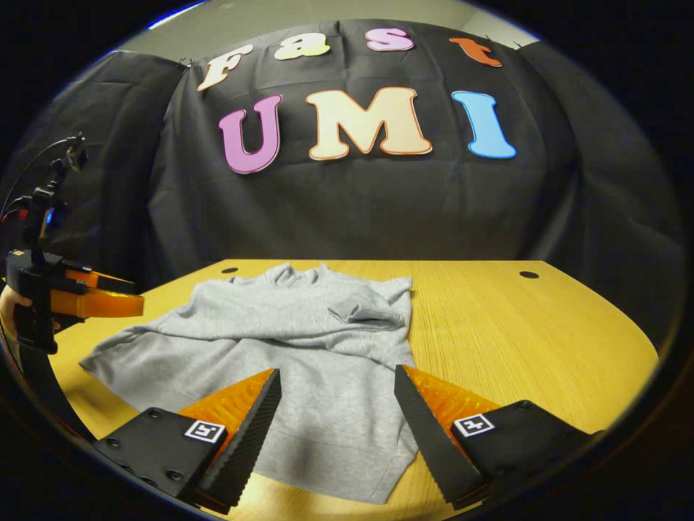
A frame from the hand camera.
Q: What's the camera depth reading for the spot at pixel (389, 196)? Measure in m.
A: 0.680 m
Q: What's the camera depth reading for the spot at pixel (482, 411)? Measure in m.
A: 0.075 m
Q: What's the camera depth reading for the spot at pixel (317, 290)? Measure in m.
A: 0.450 m
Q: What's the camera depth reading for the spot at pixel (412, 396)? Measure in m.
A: 0.109 m
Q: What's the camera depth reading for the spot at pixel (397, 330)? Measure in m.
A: 0.291 m
